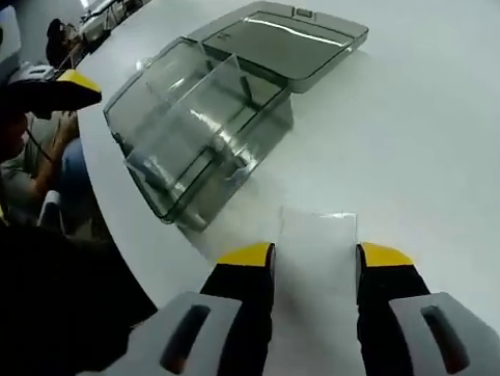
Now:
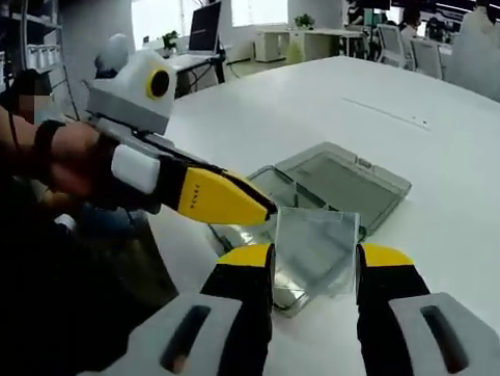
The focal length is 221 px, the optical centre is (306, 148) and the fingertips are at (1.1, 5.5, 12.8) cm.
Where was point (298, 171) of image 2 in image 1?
[218, 36]
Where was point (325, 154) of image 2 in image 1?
[257, 15]
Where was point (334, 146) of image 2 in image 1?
[268, 4]
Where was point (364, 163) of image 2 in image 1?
[304, 13]
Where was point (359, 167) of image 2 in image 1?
[297, 19]
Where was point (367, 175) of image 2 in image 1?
[309, 26]
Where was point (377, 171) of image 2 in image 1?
[320, 19]
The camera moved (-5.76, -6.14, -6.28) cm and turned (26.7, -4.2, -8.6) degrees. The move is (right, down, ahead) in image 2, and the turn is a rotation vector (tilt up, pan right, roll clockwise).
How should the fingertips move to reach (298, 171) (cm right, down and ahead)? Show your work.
In image 1: (218, 36)
Lens distortion: too large to triangulate
Depth by eye ≈ 31.5 cm
Right of the camera = (x - centre x) * depth / focal length = (298 - 306) * 31.5 / 221 = -1.1 cm
Down from the camera = (y - centre y) * depth / focal length = (171 - 148) * 31.5 / 221 = 3.3 cm
From the fingertips = (right, down, depth) - fingertips = (-1.1, 3.3, 31.5) - (1.1, 5.5, 12.8) = (-2.2, -2.2, 18.7) cm
Between the fingers? no
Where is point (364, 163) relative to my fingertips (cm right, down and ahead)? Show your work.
In image 1: (304, 13)
Lens distortion: large, but it mostly cancels out here
Corrected for the turn = (304, 13) rotated by (-26.7, 4.2, 8.6) degrees = (330, 131)
Shift in x = 330 - 364 = -34 px
Pixels from centre = 330 - 306 = 24 px
Depth = (focal length * move right - pixels from centre * move ahead) / shift = (221 * (-5.76) - 24 * (-6.28)) / (-34) = (-1272.96 - (-150.72)) / (-34) = -1122.24 / (-34) = 33.0 cm
Right of the camera ≈ 8.9 cm
Down from the camera ≈ 2.4 cm
From the fingertips = (right, down, depth) - fingertips = (8.9, 2.4, 33.0) - (1.1, 5.5, 12.8) = (7.8, -3.1, 20.2) cm
Between the fingers? no
